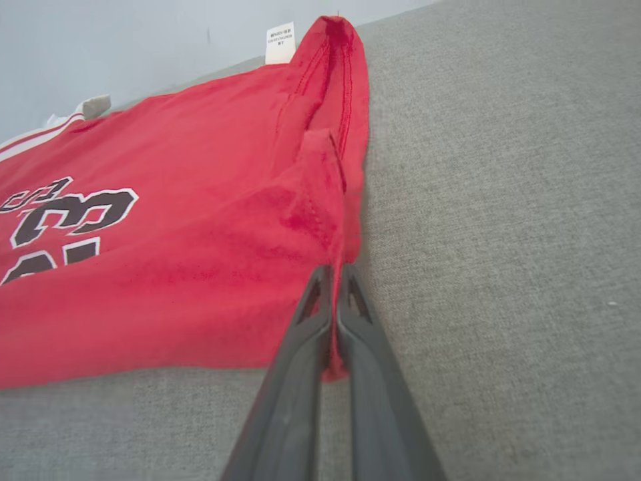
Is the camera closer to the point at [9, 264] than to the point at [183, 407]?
no
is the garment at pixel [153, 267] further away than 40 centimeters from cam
no
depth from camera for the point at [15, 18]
48.3 centimeters
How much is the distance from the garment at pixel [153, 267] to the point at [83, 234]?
7.0 centimeters
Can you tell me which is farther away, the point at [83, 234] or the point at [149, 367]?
the point at [83, 234]
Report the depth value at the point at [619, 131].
14.1 centimeters
